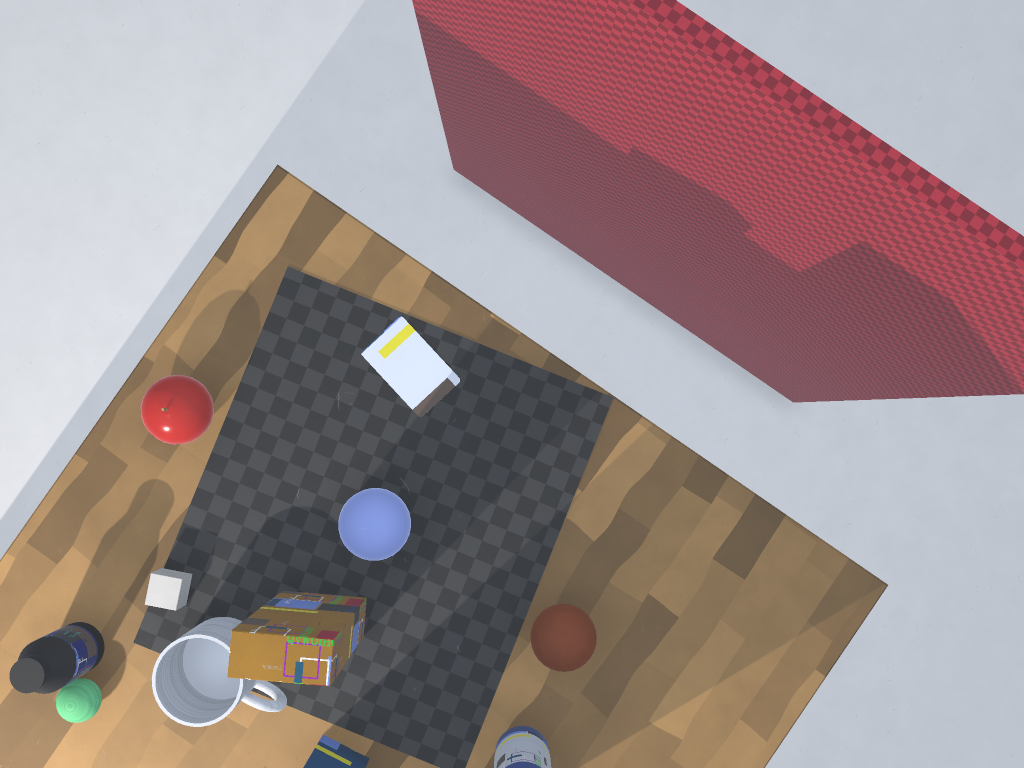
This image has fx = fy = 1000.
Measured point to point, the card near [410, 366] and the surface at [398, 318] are 48 millimeters apart.
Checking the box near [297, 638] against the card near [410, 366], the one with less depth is the box.
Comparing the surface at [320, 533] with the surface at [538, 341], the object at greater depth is the surface at [538, 341].
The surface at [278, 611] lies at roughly 867 millimeters from the camera.
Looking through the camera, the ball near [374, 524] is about 897 millimeters away.
